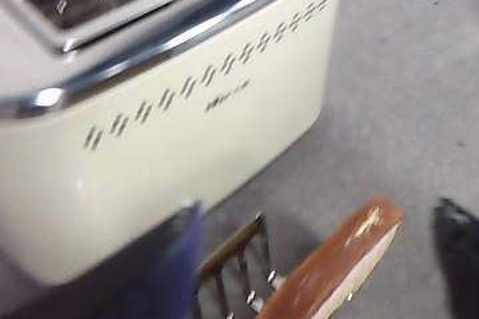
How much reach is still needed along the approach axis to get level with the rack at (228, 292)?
0.206 meters
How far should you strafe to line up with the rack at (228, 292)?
left: 0.058 meters
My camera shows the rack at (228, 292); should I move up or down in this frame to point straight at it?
down
